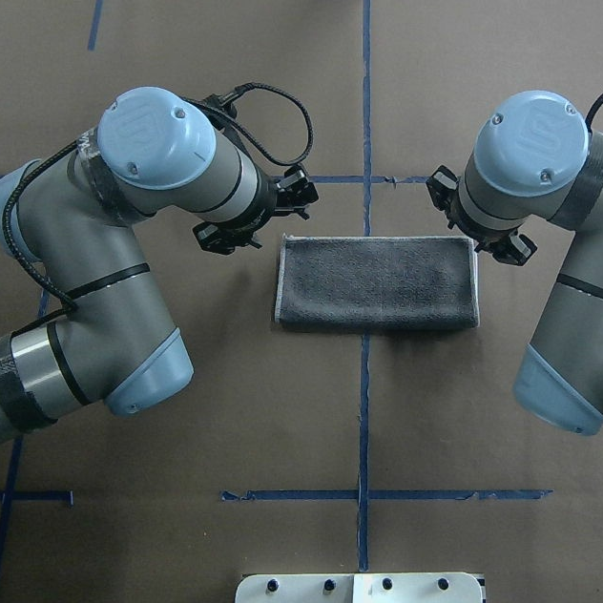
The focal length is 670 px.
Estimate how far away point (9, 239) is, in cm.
53.1
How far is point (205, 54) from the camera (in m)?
0.972
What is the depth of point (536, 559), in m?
0.734
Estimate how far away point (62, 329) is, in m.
0.532
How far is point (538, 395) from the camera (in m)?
0.510
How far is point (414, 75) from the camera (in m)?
0.956
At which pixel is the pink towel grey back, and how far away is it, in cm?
(344, 282), 83.6 cm
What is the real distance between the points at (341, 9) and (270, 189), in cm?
44.5
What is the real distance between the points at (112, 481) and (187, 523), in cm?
10.2
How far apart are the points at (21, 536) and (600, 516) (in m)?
0.644
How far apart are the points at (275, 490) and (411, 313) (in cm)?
25.9
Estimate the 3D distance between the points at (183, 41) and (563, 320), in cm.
73.0
